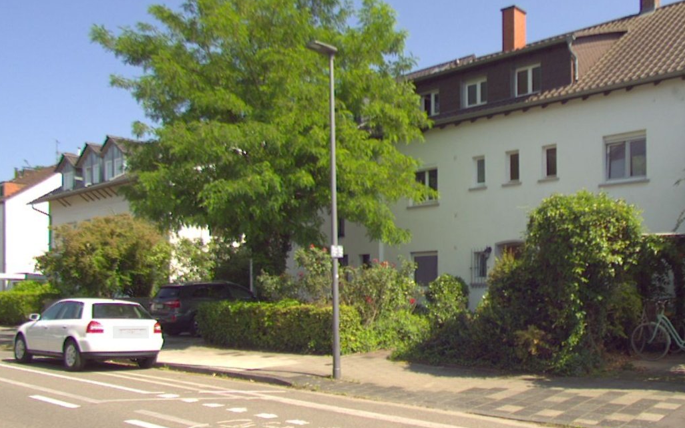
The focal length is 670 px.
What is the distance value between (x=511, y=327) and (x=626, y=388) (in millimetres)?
2521

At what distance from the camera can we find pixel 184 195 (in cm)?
1909

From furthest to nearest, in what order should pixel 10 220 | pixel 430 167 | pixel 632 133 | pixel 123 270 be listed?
pixel 10 220 > pixel 123 270 > pixel 430 167 > pixel 632 133

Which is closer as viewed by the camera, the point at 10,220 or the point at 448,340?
the point at 448,340

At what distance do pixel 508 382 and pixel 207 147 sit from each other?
8.32 m

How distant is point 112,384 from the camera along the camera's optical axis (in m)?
12.0

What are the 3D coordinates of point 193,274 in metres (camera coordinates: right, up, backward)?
(-7.14, -2.91, -33.18)

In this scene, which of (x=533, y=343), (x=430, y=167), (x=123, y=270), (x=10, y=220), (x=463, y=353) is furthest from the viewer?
(x=10, y=220)

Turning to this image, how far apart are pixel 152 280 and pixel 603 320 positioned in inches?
797

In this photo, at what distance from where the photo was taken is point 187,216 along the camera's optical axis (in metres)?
18.6

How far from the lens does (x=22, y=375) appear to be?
44.7ft

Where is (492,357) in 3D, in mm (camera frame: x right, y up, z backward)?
(2763, -2557, -11879)

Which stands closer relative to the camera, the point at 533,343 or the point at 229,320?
the point at 533,343

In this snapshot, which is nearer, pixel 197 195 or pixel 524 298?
pixel 524 298

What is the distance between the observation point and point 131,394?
419 inches

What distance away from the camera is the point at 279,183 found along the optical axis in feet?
52.0

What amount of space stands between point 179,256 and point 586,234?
66.0 ft

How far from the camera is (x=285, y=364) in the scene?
14.7 m

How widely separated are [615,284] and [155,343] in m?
9.16

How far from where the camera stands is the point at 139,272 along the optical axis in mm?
27748

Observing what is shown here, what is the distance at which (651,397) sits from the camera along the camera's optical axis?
8788mm

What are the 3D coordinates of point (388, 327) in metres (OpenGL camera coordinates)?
(1.16, -2.76, -16.43)

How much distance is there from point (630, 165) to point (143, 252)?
18.9 metres
